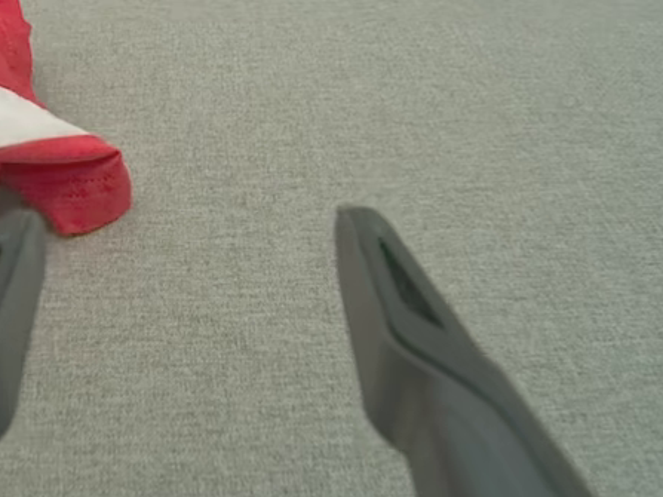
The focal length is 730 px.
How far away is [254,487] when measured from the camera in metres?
0.187

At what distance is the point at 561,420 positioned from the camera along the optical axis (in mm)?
214

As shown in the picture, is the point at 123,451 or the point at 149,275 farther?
the point at 149,275

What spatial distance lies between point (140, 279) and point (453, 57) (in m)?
0.194

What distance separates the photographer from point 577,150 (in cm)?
30.2

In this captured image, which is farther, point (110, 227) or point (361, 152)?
point (361, 152)

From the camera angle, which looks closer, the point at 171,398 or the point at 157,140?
the point at 171,398

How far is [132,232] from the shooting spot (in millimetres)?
237

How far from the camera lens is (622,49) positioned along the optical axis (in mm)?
374

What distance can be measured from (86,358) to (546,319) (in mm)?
135

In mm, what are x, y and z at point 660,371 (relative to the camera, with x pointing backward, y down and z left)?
(-230, 33, -89)

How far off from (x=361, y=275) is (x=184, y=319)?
5.13 inches

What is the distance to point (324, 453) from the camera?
19.6 centimetres

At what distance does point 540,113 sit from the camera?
0.319 meters

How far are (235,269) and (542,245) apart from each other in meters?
0.100

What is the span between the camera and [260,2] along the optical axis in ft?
1.244

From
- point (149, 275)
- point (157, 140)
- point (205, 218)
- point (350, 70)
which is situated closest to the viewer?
point (149, 275)

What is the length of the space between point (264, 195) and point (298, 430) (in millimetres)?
90

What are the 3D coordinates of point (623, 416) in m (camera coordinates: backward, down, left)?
(-0.219, 0.043, -0.075)

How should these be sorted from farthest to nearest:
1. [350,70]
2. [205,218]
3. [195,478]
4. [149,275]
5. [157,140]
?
1. [350,70]
2. [157,140]
3. [205,218]
4. [149,275]
5. [195,478]

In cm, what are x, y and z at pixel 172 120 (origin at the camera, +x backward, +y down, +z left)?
(-28.4, -5.0, 6.2)

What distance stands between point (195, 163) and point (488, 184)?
4.14 inches

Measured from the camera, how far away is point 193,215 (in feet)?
0.807
